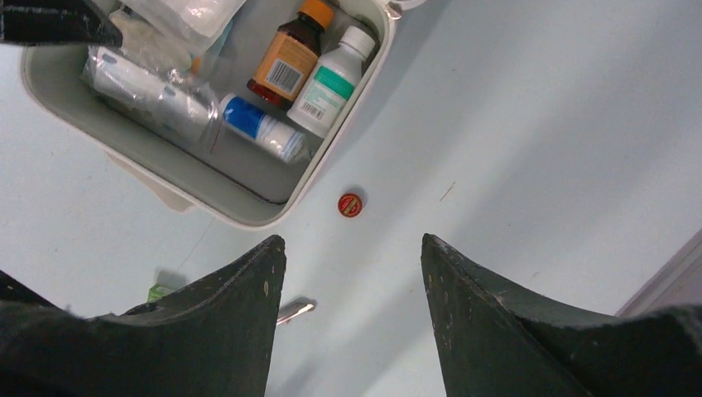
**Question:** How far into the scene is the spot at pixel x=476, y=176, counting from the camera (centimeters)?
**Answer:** ~37.9 cm

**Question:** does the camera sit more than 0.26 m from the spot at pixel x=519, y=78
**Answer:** Yep

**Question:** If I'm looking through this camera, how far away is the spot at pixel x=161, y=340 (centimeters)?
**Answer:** ~5.3 cm

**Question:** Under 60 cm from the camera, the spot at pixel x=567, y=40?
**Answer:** Yep

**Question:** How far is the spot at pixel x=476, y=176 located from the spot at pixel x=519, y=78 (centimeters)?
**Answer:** ~10.8 cm

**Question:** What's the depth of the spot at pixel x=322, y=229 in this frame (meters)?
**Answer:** ~0.394 m

